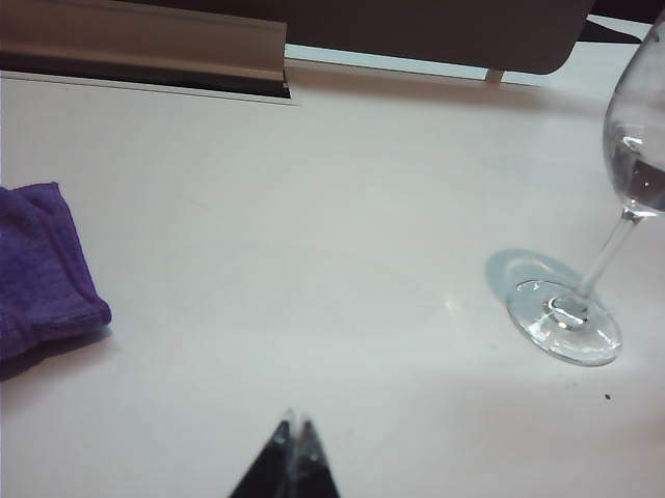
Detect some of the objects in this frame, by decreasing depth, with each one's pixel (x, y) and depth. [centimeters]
1. brown metal panel: [103, 38], 53.6 cm
2. clear wine glass: [566, 323], 30.6 cm
3. purple cloth: [48, 293], 24.9 cm

